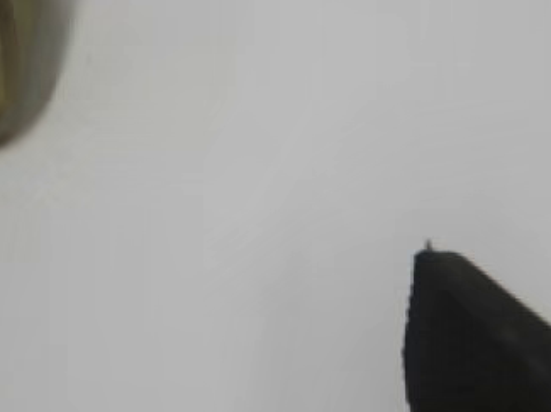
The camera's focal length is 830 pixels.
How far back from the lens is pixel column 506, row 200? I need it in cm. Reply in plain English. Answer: Close to 39.7 cm.
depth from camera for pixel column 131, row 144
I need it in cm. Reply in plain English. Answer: Pixel column 131, row 144 sits about 43.4 cm away.
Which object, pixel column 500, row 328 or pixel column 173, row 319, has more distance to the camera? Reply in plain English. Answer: My answer is pixel column 173, row 319.
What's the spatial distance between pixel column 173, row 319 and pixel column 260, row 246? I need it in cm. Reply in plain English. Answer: 5.3 cm
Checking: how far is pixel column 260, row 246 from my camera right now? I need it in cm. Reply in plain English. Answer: Pixel column 260, row 246 sits about 39.4 cm away.
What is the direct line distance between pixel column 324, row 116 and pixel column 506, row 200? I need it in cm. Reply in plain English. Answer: approx 9.9 cm
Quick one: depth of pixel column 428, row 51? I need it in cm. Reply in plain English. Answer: It's 45.2 cm away.
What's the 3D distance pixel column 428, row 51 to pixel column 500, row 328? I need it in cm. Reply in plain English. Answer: It's about 37.1 cm.
